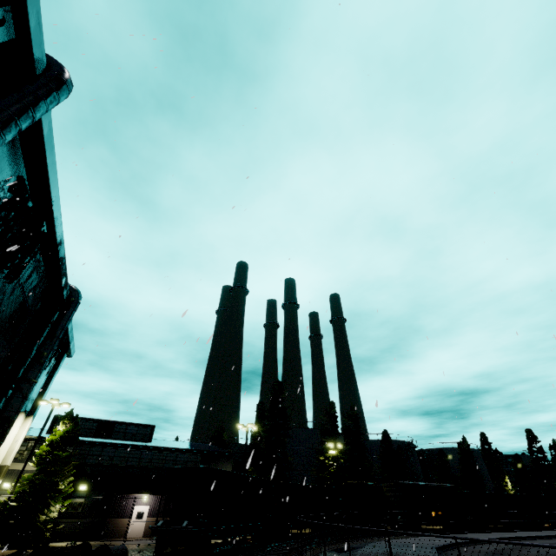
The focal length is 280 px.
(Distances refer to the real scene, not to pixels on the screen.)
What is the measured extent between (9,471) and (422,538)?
40.9m

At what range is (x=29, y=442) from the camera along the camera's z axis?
89.1 ft

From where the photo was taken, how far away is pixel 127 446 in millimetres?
30328

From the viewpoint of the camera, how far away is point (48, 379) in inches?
1090

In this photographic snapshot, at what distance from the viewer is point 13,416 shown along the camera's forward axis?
17078 mm

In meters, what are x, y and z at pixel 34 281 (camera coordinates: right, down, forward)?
(-16.05, 0.26, 18.31)

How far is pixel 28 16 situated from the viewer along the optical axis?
9.28 m

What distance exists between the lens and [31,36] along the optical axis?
9.67m

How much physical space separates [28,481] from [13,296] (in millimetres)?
18756

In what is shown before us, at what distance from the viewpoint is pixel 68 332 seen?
2612 cm

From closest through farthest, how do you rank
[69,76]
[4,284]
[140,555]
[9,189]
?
[69,76], [9,189], [4,284], [140,555]

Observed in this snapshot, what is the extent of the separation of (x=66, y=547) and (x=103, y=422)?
2170cm

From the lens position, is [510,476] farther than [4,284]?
Yes

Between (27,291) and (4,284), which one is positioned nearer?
(4,284)

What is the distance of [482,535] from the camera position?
103 ft

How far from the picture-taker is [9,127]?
8.66 meters

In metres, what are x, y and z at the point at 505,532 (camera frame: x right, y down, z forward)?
(31.23, 34.93, 38.22)

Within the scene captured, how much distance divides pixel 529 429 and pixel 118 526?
3744 inches

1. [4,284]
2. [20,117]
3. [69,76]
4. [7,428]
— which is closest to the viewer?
[20,117]

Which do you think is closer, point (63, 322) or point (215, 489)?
point (215, 489)

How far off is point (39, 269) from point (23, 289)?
5.66 feet

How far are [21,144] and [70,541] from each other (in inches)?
1290

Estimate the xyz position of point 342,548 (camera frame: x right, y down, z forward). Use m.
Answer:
(5.74, 24.02, 24.67)
